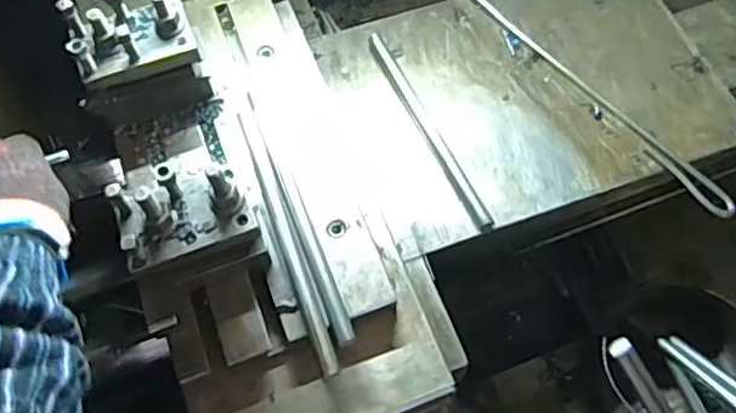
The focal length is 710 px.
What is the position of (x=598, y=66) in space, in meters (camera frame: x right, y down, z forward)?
(0.258, -0.157, 0.786)

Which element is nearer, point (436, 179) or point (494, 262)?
point (436, 179)

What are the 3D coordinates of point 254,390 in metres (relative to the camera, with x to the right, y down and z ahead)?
(-0.090, 0.146, 0.564)

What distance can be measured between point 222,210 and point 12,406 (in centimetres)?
22.8

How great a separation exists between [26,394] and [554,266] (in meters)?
0.729

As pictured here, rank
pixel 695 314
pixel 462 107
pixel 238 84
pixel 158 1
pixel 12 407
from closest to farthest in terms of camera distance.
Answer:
pixel 12 407 → pixel 158 1 → pixel 238 84 → pixel 462 107 → pixel 695 314

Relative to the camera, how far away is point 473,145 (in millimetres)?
735

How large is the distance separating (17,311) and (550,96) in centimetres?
58.1

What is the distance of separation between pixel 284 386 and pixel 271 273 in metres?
0.091

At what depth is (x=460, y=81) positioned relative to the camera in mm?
772

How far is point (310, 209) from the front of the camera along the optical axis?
1.965 feet

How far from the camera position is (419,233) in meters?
0.688

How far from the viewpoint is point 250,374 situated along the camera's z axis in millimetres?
567

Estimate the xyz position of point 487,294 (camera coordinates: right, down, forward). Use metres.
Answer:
(0.162, 0.119, 0.954)

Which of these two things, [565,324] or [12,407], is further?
[565,324]

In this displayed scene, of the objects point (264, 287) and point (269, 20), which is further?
point (269, 20)

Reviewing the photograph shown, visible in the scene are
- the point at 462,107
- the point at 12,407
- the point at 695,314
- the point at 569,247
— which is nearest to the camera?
the point at 12,407

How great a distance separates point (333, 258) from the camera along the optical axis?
1.905 ft

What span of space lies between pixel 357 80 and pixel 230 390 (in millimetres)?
364

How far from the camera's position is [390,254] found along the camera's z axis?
0.613 metres

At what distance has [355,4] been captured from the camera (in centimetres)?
113.8

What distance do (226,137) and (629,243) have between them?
61.7 centimetres

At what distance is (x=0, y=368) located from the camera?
1.091ft
